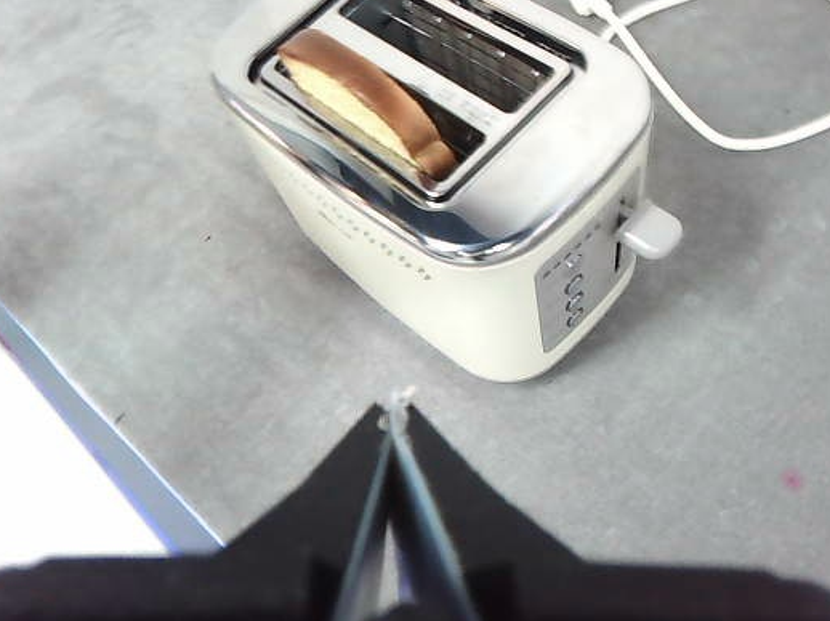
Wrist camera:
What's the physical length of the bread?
104 millimetres

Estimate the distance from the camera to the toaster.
337 millimetres

